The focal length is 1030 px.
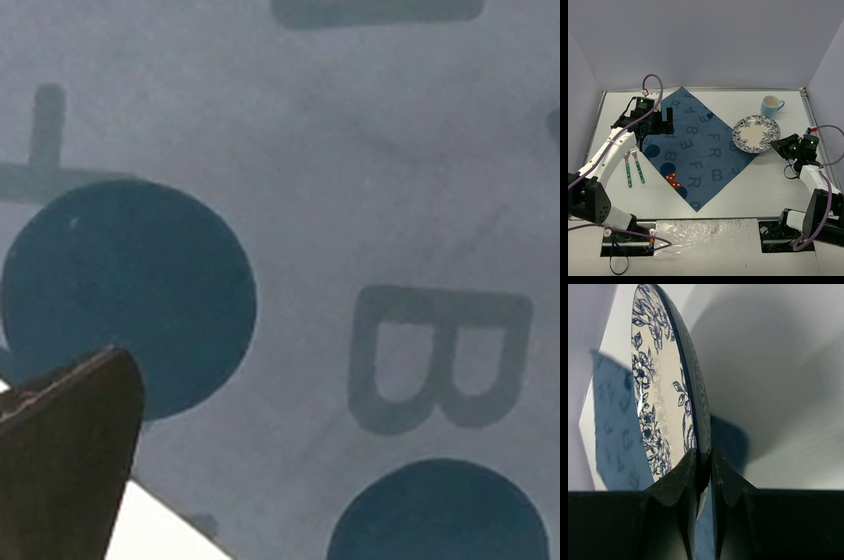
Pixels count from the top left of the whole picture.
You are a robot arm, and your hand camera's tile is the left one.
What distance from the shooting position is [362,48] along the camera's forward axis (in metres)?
0.298

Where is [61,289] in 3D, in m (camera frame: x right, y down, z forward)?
(-0.061, 0.002, 0.312)

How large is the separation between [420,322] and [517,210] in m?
0.045

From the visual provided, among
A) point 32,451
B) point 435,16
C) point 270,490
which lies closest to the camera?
point 32,451

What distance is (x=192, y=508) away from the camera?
0.320m

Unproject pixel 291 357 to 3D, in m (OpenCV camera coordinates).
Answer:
(0.004, 0.023, 0.312)

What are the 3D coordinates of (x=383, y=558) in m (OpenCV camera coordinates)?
(0.033, 0.087, 0.320)

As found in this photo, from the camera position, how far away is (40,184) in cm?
30.8

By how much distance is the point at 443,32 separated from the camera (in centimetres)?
29.6

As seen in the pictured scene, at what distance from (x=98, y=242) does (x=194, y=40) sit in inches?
2.53

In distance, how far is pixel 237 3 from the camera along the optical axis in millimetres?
298

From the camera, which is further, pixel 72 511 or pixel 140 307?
pixel 140 307

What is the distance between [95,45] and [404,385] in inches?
5.23

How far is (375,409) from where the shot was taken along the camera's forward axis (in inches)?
12.33

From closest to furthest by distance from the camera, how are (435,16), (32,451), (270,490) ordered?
(32,451) → (435,16) → (270,490)

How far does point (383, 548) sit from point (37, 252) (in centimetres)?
13.6

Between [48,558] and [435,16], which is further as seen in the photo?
[435,16]

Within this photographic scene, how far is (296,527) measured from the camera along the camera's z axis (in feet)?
1.049

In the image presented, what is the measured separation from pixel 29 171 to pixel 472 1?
0.446 feet

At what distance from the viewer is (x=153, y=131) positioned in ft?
0.999

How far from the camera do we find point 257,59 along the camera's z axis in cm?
30.0

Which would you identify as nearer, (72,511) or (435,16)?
(72,511)

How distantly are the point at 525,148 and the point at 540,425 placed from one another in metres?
0.086
